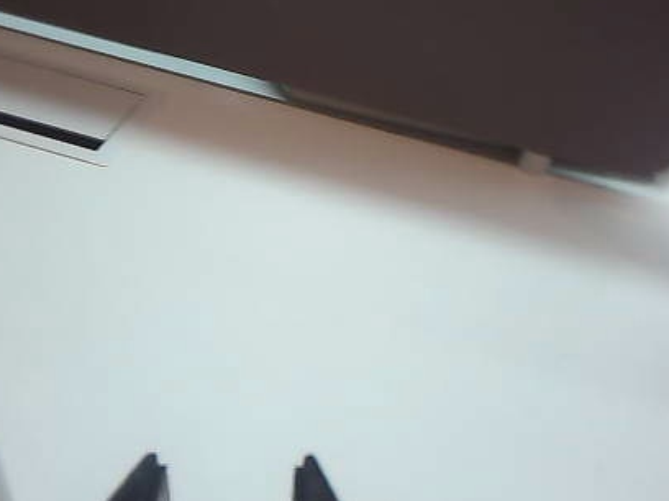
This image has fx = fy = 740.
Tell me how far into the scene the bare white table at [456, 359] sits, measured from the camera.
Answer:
About 441 mm.
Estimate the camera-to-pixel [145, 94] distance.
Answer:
About 600 mm.
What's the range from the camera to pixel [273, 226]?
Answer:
About 500 mm.
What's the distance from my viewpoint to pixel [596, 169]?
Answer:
About 652 mm.
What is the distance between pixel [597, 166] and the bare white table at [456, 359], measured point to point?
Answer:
About 259 mm.
